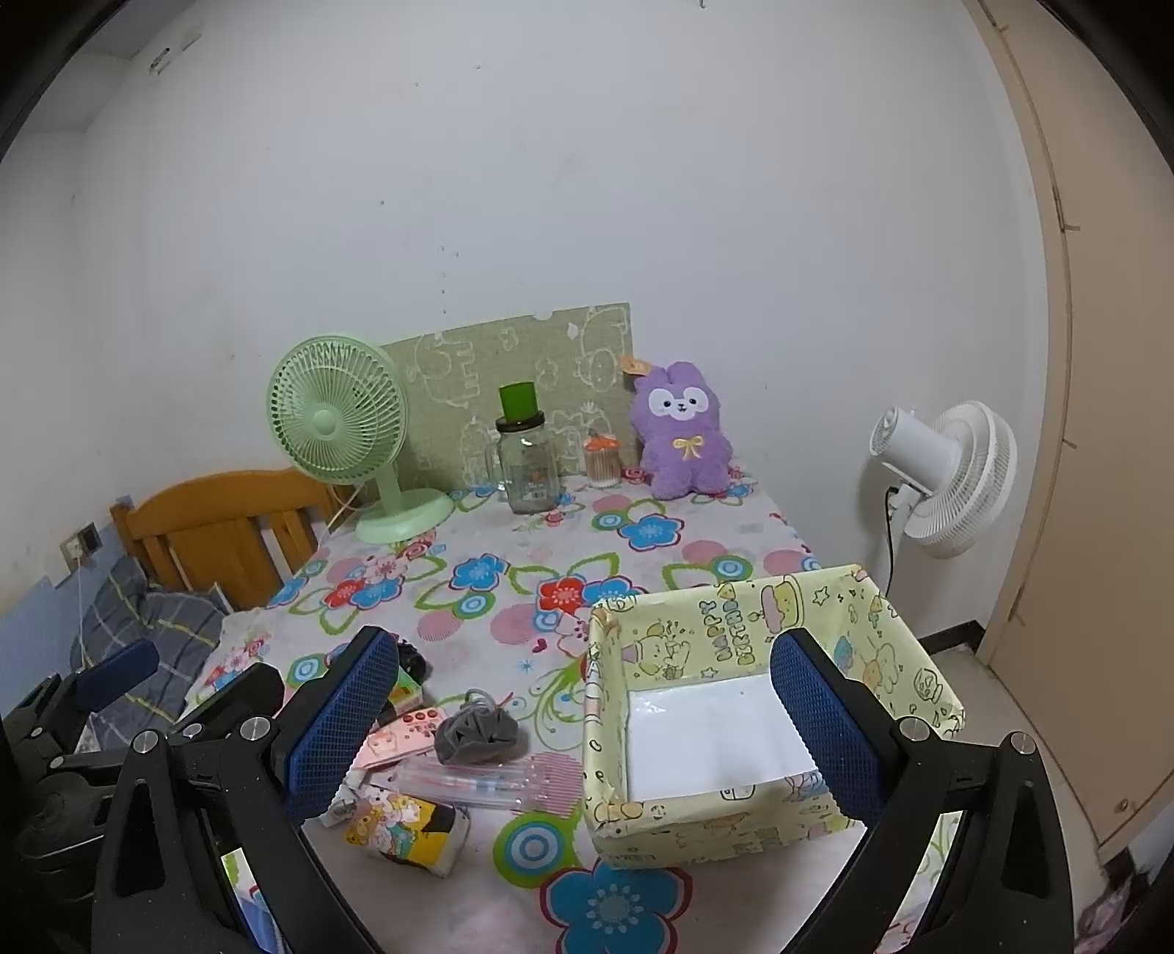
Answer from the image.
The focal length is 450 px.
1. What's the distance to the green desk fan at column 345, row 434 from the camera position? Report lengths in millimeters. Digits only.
528
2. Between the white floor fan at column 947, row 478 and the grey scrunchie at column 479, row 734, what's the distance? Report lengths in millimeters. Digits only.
757
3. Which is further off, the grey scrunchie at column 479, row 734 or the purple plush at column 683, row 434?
purple plush
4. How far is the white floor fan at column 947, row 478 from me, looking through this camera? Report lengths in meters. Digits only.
0.566
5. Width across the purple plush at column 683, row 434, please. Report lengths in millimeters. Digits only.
123
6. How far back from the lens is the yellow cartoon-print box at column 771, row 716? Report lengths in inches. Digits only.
11.0
